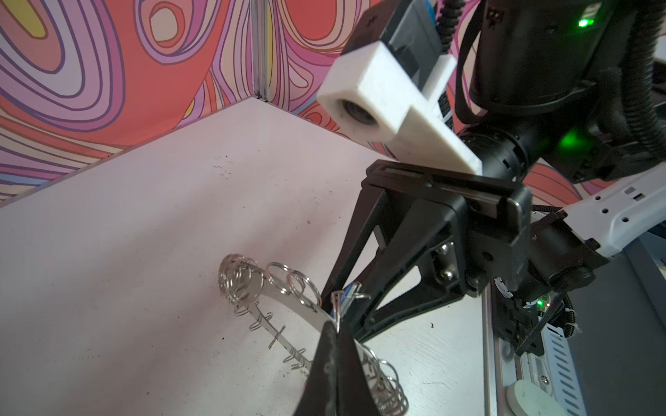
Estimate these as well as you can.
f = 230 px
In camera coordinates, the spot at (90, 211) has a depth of 0.362 m.
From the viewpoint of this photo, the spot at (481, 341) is 0.346 m away.
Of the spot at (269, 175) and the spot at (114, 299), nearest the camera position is the spot at (114, 299).
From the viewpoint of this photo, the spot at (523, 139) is 0.157 m away.
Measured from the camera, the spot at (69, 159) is 0.417 m away.
